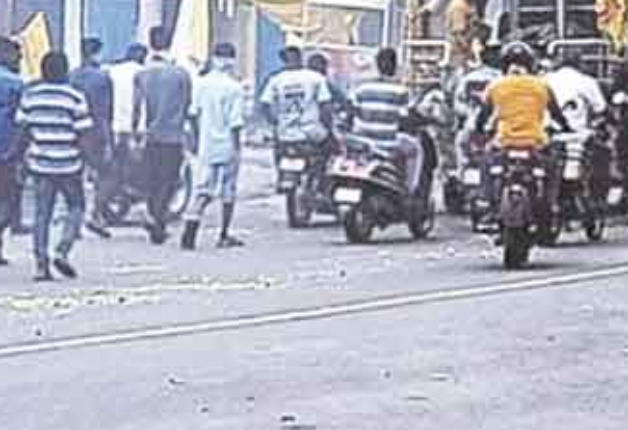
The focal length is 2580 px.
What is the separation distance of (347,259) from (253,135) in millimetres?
16442

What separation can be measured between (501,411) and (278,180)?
1322 cm

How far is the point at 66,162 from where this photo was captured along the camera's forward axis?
64.5ft

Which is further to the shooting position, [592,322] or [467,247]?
[467,247]

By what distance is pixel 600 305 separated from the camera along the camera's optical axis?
17393 millimetres

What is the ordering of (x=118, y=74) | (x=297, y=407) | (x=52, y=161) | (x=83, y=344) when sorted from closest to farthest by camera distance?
(x=297, y=407), (x=83, y=344), (x=52, y=161), (x=118, y=74)

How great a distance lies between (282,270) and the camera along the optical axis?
2041 cm

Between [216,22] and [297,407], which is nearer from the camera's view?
[297,407]

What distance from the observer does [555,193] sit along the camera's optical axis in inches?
841

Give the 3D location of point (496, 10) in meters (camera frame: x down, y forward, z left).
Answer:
(-2.13, 26.92, -1.89)

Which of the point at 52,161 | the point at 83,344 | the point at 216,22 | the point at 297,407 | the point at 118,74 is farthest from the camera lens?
the point at 216,22

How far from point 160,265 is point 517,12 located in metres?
7.29

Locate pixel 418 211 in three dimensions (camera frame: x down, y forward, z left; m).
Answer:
(-0.04, 23.71, -0.96)

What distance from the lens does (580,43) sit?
2645 cm

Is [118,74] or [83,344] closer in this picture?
[83,344]

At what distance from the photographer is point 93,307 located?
681 inches

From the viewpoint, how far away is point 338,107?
2451 cm

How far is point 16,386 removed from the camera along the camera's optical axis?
13233mm

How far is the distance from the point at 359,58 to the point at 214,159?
47.3 ft

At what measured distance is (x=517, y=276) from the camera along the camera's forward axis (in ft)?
64.9

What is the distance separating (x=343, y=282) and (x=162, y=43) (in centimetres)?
551

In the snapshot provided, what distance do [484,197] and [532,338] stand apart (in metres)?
5.81

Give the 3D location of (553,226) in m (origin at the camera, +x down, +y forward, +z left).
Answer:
(0.09, 21.21, -1.96)
